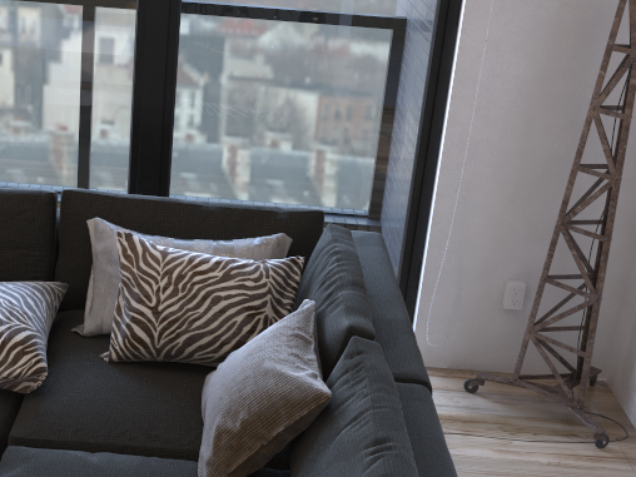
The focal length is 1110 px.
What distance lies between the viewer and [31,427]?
103 inches

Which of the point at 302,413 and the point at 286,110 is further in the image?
the point at 286,110

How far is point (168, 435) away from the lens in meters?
2.66

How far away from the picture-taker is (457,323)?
3907 mm

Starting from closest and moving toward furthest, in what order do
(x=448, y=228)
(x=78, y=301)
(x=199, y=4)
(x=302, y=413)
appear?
(x=302, y=413)
(x=78, y=301)
(x=199, y=4)
(x=448, y=228)

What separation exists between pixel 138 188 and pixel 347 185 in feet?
2.32

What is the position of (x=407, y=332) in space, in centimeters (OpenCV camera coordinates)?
(22, 24, 282)

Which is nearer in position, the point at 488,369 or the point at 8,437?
the point at 8,437

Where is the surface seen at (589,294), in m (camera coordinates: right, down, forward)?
(0.83, 0.17, 3.53)

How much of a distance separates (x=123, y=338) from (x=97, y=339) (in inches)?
6.6

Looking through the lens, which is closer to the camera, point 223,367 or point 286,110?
point 223,367

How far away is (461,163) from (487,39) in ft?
1.34

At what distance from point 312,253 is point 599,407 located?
129 cm

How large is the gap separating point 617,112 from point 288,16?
110 centimetres

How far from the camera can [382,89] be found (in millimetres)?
3679

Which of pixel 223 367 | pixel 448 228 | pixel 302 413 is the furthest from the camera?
pixel 448 228

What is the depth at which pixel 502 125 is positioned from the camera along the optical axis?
366cm

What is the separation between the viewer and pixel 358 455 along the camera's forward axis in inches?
83.6

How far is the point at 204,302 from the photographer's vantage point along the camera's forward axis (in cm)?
288

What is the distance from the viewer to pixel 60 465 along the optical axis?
2.45 m

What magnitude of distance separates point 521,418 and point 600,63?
45.8 inches

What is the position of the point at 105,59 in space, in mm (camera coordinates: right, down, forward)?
(-693, -586, 3580)

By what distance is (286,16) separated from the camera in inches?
141
